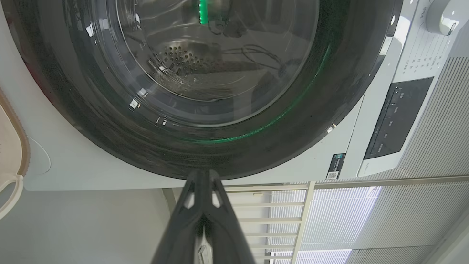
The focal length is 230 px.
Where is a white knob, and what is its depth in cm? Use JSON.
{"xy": [449, 11], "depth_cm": 27.7}
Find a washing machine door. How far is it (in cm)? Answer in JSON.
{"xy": [48, 79], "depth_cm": 31.2}
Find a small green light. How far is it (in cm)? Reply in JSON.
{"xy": [203, 10], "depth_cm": 32.1}
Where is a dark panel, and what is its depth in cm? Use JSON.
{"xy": [398, 117], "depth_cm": 38.5}
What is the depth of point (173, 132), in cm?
37.6
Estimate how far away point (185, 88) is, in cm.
37.5
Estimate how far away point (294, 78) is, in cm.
32.8
